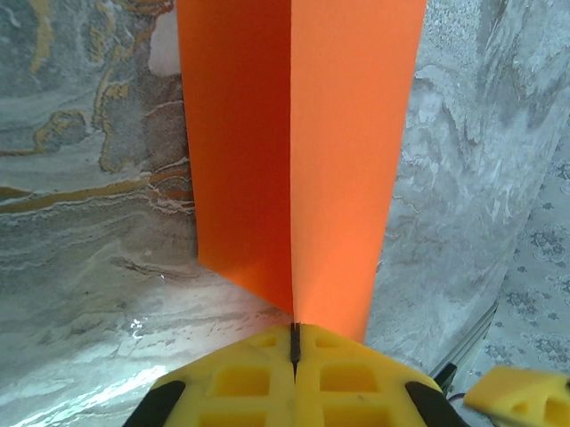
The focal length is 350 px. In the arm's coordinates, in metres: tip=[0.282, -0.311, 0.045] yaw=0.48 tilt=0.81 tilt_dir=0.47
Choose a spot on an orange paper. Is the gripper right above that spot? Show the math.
Orange paper: at (299, 244)
Where the gripper would land: (221, 291)
Error right in the picture ≈ 0.004 m
Error up in the picture ≈ 0.029 m
Picture right, in the arm's axes = (cos(yaw), sin(yaw)) = (cos(0.48), sin(0.48)) = (0.887, 0.462)
Picture up, in the arm's axes = (-sin(yaw), cos(yaw)) = (-0.462, 0.887)
Move = error right × picture right + error up × picture up = 0.004 × (0.887, 0.462) + 0.029 × (-0.462, 0.887) = (-0.010, 0.028) m
Goal = tip + move = (0.282, -0.311) + (-0.010, 0.028) = (0.272, -0.283) m
Length of the move = √((-0.010)² + 0.028²) = 0.030 m
Lined up (within 0.02 m)? 0.030 ≥ 0.02, so no
